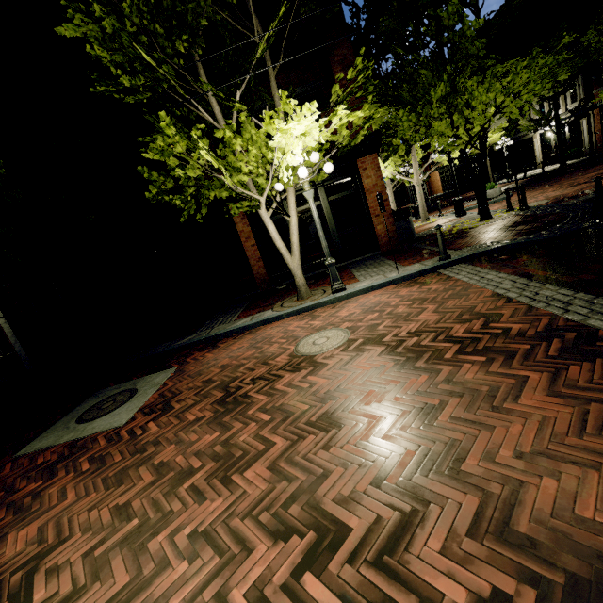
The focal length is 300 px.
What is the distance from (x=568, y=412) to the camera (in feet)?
7.69

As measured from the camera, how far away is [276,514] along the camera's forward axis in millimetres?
2320

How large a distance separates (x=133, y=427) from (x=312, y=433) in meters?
3.09

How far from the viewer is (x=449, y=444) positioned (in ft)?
7.94

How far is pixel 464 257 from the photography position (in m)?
7.13

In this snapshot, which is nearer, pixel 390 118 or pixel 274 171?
pixel 274 171

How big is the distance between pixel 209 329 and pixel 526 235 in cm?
876

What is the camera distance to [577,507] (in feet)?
5.66

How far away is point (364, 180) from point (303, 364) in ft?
28.3

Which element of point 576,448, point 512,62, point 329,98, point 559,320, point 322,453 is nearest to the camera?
point 576,448

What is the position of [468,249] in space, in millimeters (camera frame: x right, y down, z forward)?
(4262, -1333, 7684)

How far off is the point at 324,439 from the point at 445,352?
73.7 inches

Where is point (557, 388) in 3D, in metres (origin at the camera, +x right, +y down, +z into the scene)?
(2.21, 0.75, 2.60)

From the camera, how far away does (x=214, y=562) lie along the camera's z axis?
211cm

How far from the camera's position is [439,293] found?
5.75 m

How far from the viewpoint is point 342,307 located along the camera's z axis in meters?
6.93

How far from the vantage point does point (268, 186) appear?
23.4ft

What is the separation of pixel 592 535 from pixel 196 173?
7.37 m

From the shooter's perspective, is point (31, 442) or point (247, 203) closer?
point (31, 442)

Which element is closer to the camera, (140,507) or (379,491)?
(379,491)

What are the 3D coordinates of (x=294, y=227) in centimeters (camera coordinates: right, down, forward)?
(-19, -196, 801)

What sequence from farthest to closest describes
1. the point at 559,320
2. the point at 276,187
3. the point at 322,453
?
1. the point at 276,187
2. the point at 559,320
3. the point at 322,453

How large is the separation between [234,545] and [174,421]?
8.15 feet
